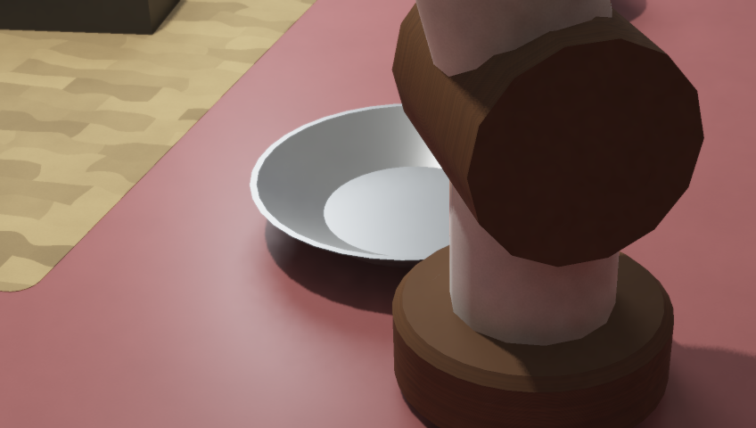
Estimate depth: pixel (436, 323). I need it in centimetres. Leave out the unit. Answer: 49.2
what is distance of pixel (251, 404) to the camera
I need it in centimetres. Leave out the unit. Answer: 50.9
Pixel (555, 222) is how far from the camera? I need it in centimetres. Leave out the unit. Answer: 43.5
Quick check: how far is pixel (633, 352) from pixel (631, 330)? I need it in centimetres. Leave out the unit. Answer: 1.4
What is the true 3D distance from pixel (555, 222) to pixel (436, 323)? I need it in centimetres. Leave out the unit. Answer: 7.8
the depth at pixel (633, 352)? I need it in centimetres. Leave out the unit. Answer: 47.2
